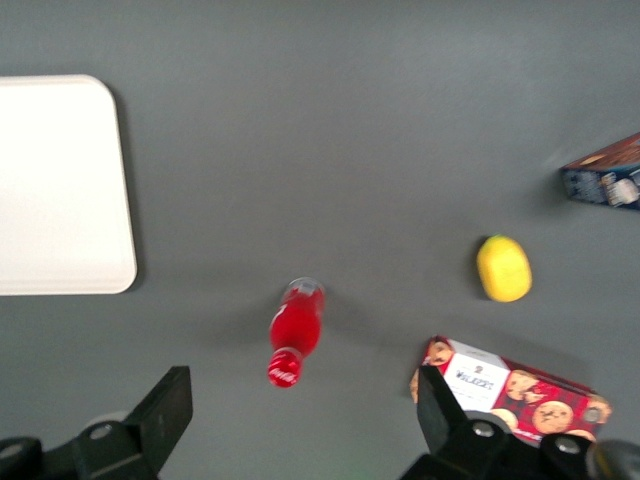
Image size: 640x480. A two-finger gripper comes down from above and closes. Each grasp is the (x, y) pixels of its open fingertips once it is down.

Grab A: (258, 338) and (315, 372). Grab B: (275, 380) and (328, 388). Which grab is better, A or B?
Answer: A

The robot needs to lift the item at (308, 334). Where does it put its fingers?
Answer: [[263, 341], [317, 351]]

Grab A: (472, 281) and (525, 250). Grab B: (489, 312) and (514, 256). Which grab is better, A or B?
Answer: A

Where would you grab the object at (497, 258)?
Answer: [[476, 293], [520, 240]]

